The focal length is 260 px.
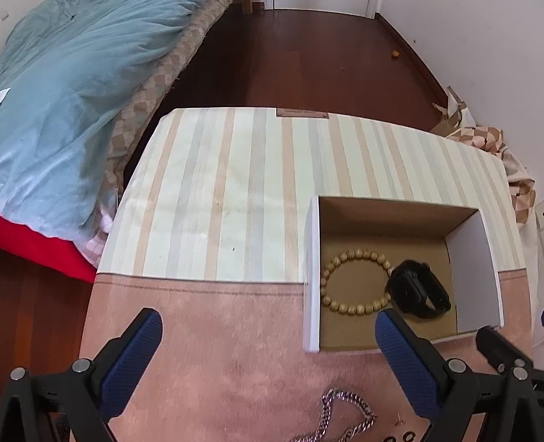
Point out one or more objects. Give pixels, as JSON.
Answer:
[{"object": "chunky silver curb chain", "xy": [338, 422]}]

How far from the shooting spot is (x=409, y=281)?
0.672 feet

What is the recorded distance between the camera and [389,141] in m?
0.332

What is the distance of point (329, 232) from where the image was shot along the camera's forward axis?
0.847ft

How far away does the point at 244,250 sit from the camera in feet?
0.860

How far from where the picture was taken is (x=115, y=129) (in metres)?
0.357

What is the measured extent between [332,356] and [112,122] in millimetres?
425

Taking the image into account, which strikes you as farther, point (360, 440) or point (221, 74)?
point (221, 74)

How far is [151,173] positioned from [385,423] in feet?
1.285

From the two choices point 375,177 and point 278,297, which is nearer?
point 278,297

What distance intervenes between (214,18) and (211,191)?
785 millimetres

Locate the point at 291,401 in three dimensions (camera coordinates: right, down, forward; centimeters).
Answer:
(1.8, 16.1, 19.4)

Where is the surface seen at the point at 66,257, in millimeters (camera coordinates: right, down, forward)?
(-386, 64, 377)

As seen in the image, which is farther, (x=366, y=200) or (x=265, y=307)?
(x=265, y=307)

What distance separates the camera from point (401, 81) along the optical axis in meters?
1.168

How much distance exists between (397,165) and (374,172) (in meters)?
0.041

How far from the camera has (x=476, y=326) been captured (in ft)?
0.606

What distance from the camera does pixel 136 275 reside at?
249mm
